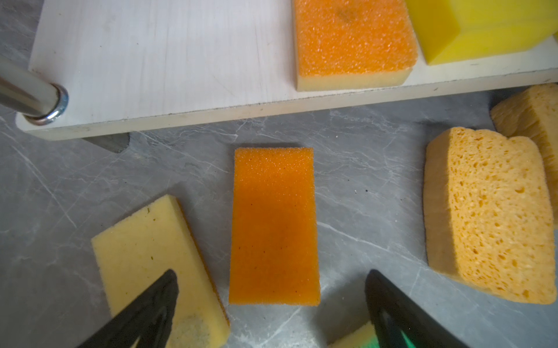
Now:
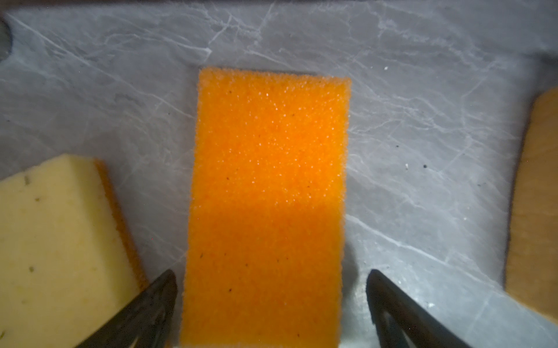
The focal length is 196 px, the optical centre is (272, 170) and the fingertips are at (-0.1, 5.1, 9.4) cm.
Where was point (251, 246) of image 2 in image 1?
[266, 241]
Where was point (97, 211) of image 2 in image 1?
[180, 226]
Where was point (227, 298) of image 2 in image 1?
[254, 272]
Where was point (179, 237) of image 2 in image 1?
[222, 244]
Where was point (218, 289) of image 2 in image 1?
[249, 267]
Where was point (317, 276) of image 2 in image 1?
[304, 255]
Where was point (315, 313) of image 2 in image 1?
[304, 277]
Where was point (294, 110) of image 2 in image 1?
[285, 165]
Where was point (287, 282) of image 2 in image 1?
[287, 260]
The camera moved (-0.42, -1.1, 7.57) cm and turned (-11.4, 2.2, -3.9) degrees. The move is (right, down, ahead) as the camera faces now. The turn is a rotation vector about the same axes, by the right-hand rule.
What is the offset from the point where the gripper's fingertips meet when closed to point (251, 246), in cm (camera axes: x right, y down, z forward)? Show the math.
Match in image 1: (266, 241)
Lens distortion: small
Without the rotation = (266, 241) rotated by (11.4, -2.2, 3.9) degrees = (256, 199)
Shift in y = 199 - 246 = -47 px
Pixels from centre = 199 - 170 = 29 px
Depth = (focal length * move down - pixels from centre * move ahead) / shift = (196 * (-1.1) - 29 * 7.57) / (-47) = (-215.6 - 219.53) / (-47) = -435.13 / (-47) = 9.3 cm
Right of the camera ≈ -1.0 cm
Down from the camera ≈ 3.4 cm
Offset = (right, down, depth) - fingertips = (-1.0, 3.4, 9.3) - (-0.1, 5.1, 9.4) = (-0.9, -1.7, -0.1) cm
Would the fingertips close on that exact spot? maybe
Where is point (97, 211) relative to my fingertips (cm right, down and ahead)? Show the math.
Match in image 1: (180, 226)
Lens distortion: small
Without the rotation = (180, 226) rotated by (11.4, -2.2, 3.9) degrees = (172, 180)
Shift in x = 172 - 97 = 75 px
Pixels from centre = 172 - 272 = -100 px
Depth = (focal length * move right - pixels from centre * move ahead) / shift = (196 * (-0.42) - (-100) * 7.57) / 75 = (-82.32 - (-757)) / 75 = 674.68 / 75 = 9.0 cm
Right of the camera = (x - centre x) * depth / focal length = (97 - 272) * 9.0 / 196 = -8.0 cm
Down from the camera = (y - centre y) * depth / focal length = (211 - 170) * 9.0 / 196 = 1.9 cm
Offset = (right, down, depth) - fingertips = (-8.0, 1.9, 9.0) - (-0.1, 5.1, 9.4) = (-7.9, -3.2, -0.4) cm
Would the fingertips close on that exact spot? no
